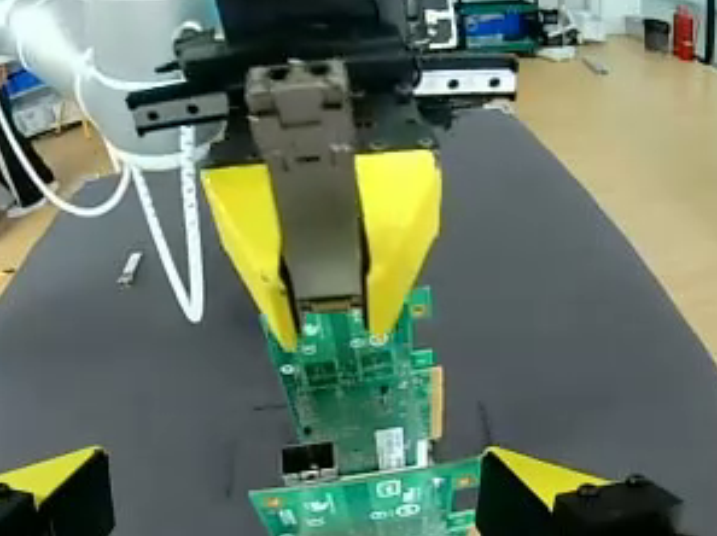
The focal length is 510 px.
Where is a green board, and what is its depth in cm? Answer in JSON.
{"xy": [358, 385], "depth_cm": 21.6}
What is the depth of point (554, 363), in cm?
32.3
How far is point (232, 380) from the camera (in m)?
0.372
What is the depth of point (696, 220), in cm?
148.9
